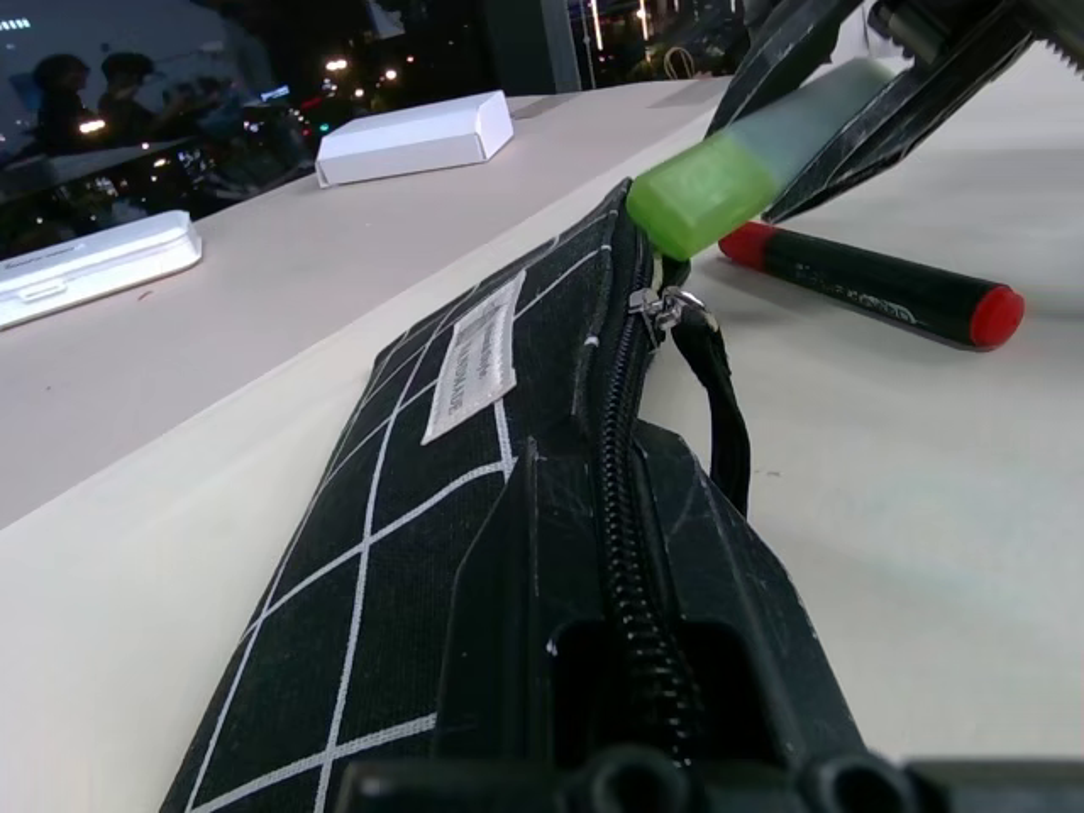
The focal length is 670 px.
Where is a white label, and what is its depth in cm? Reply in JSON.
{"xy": [476, 371], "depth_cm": 15.7}
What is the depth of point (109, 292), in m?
0.454
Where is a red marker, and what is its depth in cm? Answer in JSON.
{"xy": [961, 309], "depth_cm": 19.4}
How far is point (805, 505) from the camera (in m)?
0.159
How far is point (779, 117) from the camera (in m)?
0.172
